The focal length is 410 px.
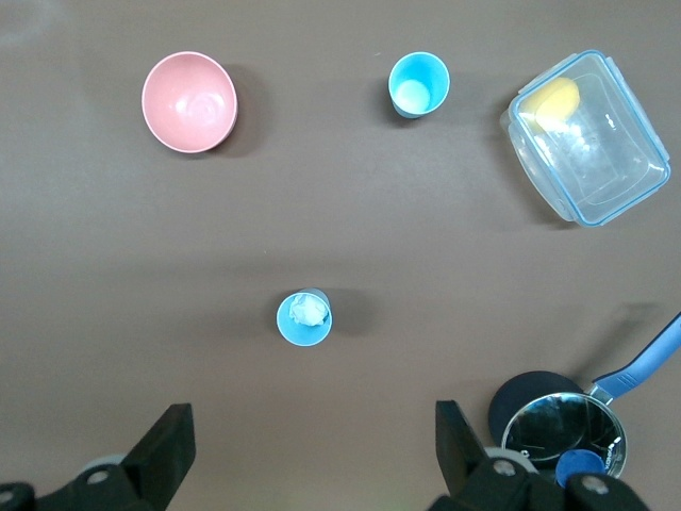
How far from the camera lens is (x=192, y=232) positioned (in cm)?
64.6

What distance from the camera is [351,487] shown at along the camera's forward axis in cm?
69.0

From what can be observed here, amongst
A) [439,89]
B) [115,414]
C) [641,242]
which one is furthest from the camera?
[115,414]

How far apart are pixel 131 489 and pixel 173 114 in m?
0.597

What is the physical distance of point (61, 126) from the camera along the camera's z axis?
0.635 meters

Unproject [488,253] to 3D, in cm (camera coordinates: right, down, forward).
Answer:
(22.0, -0.5, 62.1)

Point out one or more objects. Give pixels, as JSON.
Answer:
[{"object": "clear box", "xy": [601, 149]}]

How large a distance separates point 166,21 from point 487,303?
642 millimetres

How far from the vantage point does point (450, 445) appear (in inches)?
4.97

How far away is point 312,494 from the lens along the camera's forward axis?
69.7 cm

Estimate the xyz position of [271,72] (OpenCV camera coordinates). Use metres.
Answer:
(-0.105, -0.272, 0.605)

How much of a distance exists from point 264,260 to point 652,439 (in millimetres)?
671

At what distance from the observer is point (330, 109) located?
607mm

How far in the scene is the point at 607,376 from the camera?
1.843ft

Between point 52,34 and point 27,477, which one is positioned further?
point 27,477

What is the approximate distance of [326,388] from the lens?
668mm

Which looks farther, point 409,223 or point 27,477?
point 27,477

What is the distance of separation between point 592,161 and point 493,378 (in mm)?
348
